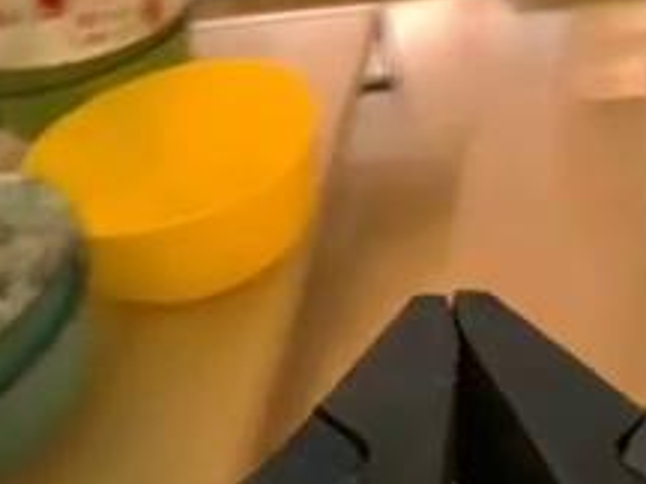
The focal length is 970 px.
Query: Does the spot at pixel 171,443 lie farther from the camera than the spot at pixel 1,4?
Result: nope
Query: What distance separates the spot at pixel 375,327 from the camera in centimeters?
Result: Around 40.6 cm.
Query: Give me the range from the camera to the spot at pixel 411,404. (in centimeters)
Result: I'd say 7.7 cm.
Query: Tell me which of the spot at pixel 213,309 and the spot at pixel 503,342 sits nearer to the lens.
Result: The spot at pixel 503,342, I think.
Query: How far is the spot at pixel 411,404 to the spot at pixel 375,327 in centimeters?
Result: approx 33.1 cm
